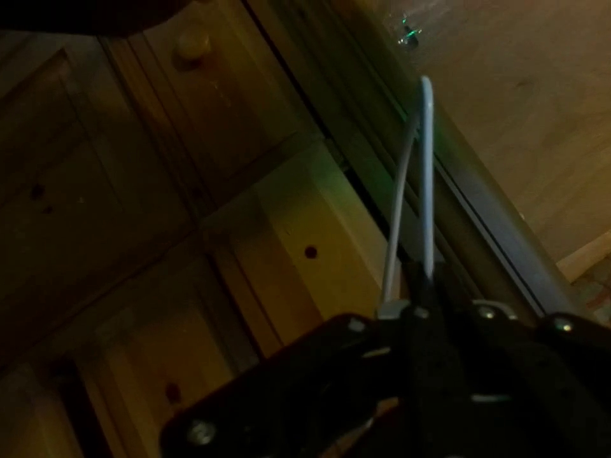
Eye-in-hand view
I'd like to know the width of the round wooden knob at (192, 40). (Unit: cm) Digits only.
4.4

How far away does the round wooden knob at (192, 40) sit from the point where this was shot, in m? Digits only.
0.568

